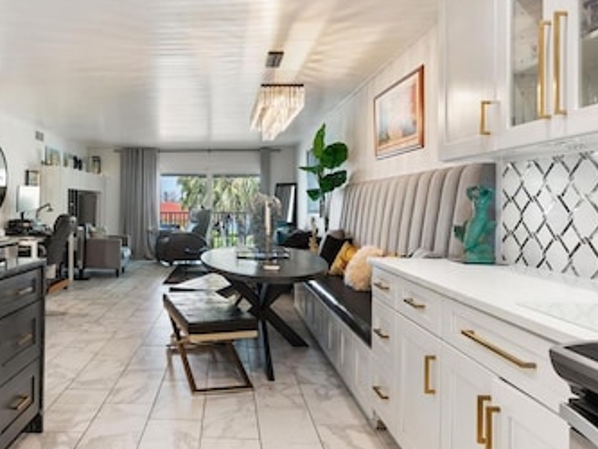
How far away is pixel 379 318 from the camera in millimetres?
2635

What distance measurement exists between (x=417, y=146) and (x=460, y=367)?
8.34 feet

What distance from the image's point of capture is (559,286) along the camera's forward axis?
2026 millimetres

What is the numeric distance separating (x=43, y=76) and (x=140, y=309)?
2738 mm

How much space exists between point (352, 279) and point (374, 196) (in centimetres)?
106

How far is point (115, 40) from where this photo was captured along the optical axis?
11.1 feet

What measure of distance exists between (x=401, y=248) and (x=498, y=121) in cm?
186

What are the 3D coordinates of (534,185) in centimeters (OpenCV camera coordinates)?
(104, -19, 256)

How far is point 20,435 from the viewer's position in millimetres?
2186

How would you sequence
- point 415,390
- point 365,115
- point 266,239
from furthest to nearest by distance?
point 365,115 → point 266,239 → point 415,390

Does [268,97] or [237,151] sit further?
[237,151]

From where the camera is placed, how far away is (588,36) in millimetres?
1697

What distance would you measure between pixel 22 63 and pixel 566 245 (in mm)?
4107

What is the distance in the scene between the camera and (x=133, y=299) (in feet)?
19.4

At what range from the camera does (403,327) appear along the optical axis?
2.32 m

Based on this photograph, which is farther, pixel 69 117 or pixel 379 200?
pixel 69 117

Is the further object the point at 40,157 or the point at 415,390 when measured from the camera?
the point at 40,157

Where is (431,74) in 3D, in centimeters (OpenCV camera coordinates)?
(89, -108, 371)

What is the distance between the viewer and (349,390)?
328cm

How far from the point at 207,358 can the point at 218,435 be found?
131cm

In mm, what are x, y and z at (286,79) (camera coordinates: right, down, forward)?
(-161, -1434, 4802)

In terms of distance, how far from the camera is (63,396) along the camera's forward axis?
2.82 meters

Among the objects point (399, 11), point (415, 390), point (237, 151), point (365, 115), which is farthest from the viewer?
point (237, 151)
